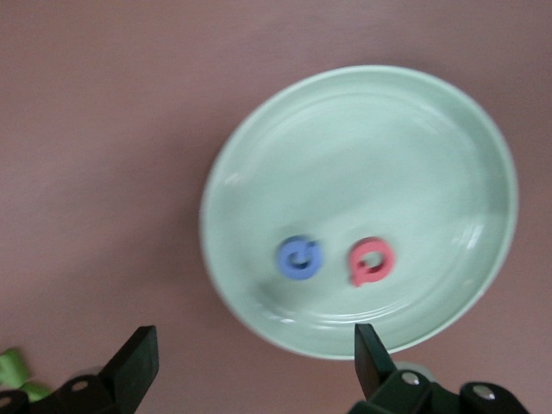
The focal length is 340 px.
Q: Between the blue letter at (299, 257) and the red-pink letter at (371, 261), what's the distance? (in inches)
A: 2.1
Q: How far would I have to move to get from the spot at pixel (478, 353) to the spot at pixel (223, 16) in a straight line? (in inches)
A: 12.4
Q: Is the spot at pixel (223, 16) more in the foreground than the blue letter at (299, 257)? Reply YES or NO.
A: YES
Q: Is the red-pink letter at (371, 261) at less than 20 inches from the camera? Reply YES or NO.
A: YES
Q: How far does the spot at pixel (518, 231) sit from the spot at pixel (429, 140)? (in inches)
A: 4.1
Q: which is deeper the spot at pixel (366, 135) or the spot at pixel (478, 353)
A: spot at pixel (478, 353)
